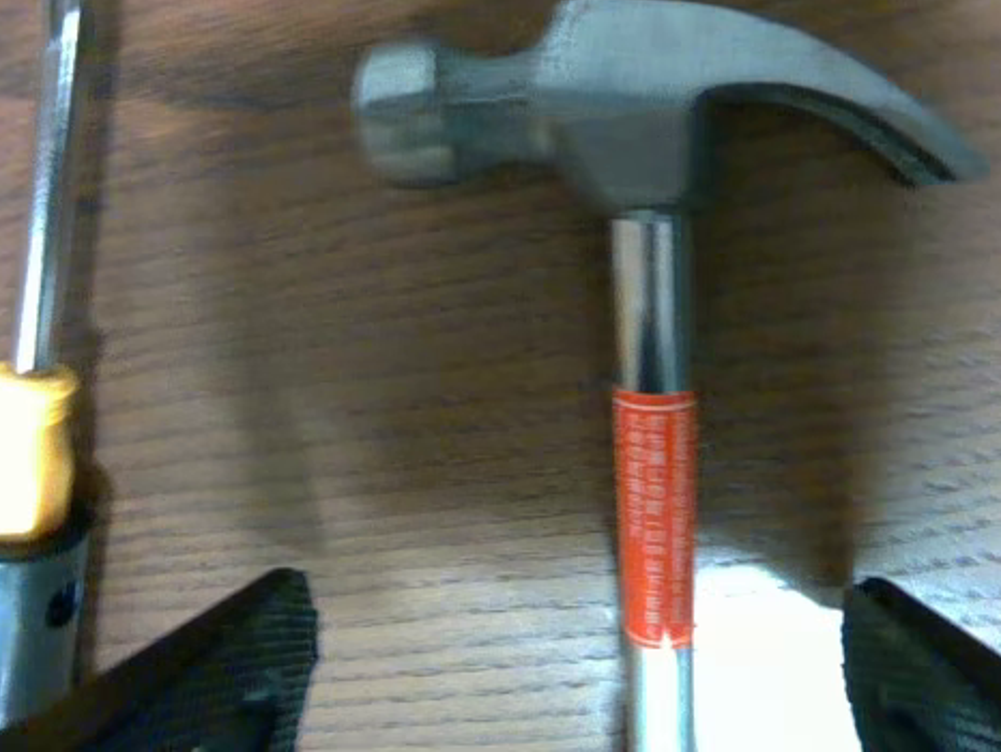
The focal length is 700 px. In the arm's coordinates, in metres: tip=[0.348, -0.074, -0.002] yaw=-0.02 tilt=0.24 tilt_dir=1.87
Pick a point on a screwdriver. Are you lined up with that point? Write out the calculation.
Screwdriver: at (7, 540)
Going straight down, the gripper lands at: (581, 577)
Error right in the picture ≈ -0.078 m
Error up in the picture ≈ 0.008 m
Picture right, in the arm's axes = (cos(yaw), sin(yaw)) = (cos(-0.02), sin(-0.02)) = (1.000, -0.020)
Picture up, in the arm's axes = (-sin(yaw), cos(yaw)) = (0.020, 1.000)
Move = error right × picture right + error up × picture up = -0.078 × (1.000, -0.020) + 0.008 × (0.020, 1.000) = (-0.078, 0.010) m
New position = tip + move = (0.348, -0.074) + (-0.078, 0.010) = (0.270, -0.064) m
Distance to move = √((-0.078)² + 0.010²) = 0.079 m
Lined up (within 0.02 m)? 0.079 ≥ 0.02, so no
